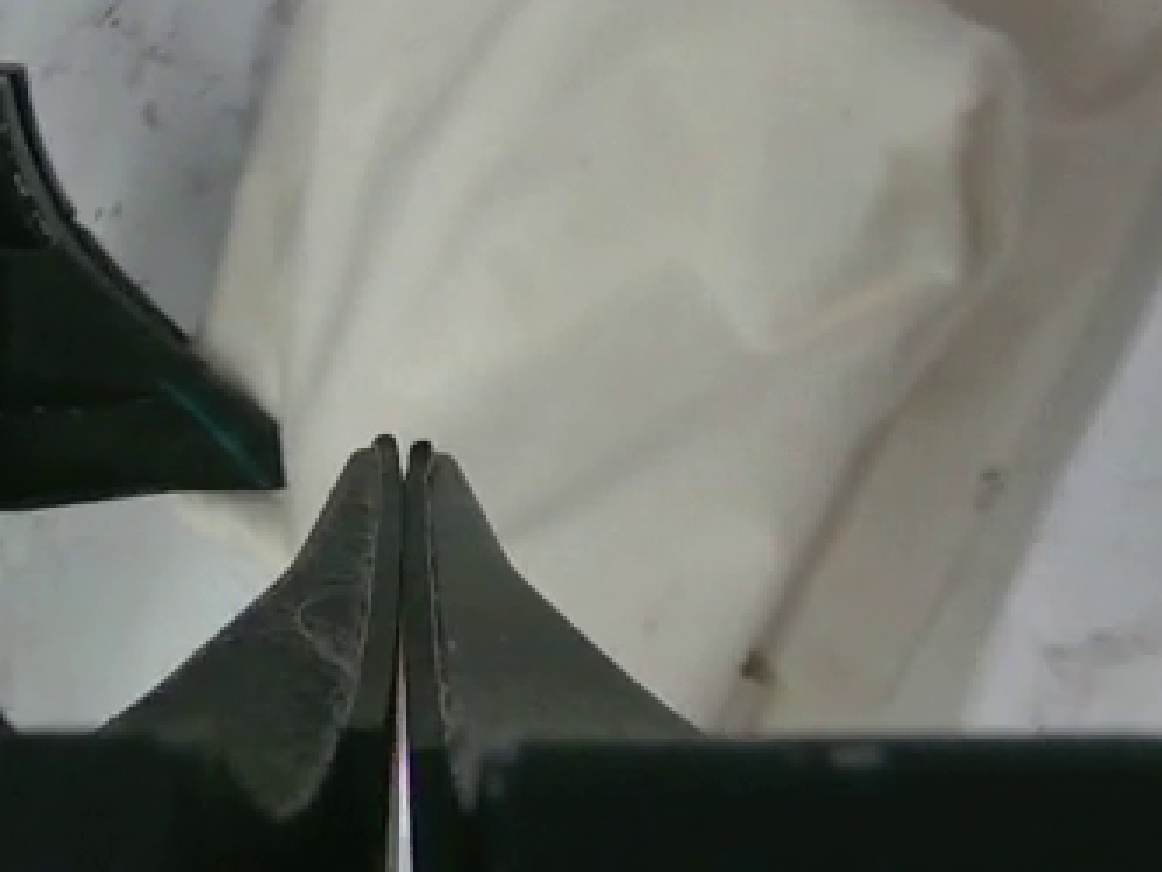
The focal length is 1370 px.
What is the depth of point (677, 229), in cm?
22.5
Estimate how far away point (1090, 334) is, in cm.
22.7
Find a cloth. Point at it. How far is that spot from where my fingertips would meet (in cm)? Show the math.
Where the fingertips would meet: at (406, 485), depth ≈ 14.9 cm
Cloth: at (729, 96), depth ≈ 21.6 cm
Forward = object depth − fingertip depth = 21.6 − 14.9 = 6.7 cm
Right of the fingertips ≈ 5.0 cm
Down from the fingertips ≈ -5.2 cm
Total distance = √(forward² + right² + down²) = √(6.7² + 5.0² + (-5.2)²) = 9.8 cm
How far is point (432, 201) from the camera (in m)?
0.26
